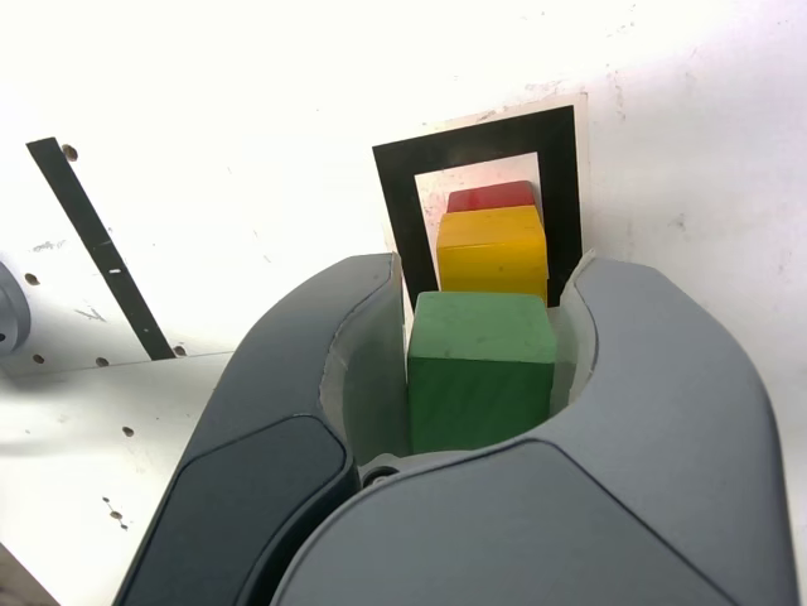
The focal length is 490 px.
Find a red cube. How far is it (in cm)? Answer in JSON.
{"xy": [493, 197], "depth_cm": 23.8}
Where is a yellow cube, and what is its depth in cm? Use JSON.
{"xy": [493, 250], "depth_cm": 18.2}
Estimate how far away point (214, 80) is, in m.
0.240
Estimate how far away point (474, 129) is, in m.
0.236
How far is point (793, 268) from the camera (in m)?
0.248
